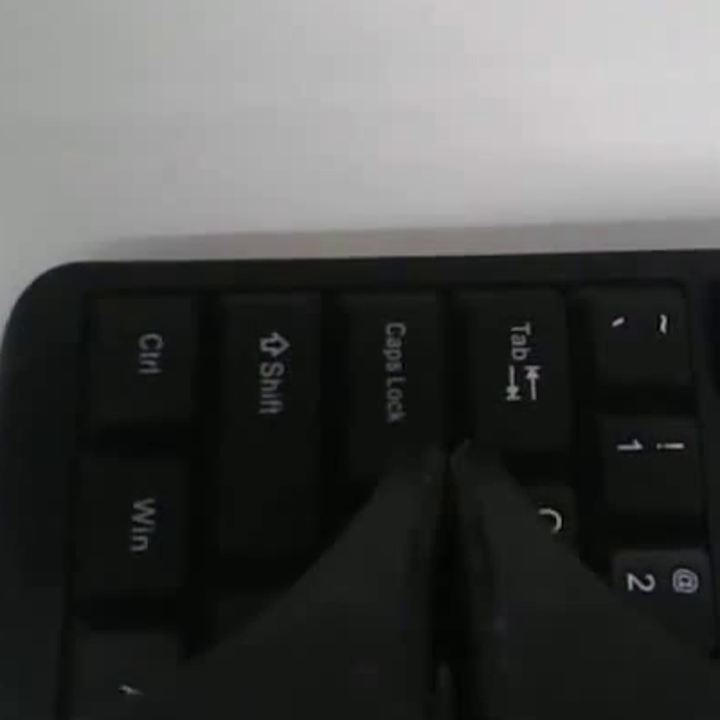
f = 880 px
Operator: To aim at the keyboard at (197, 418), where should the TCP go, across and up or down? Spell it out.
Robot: left four centimetres, up one centimetre
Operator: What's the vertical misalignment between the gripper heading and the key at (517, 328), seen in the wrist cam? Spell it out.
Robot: up two centimetres
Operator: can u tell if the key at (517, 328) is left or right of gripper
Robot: right
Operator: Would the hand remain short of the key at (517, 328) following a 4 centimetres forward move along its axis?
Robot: no
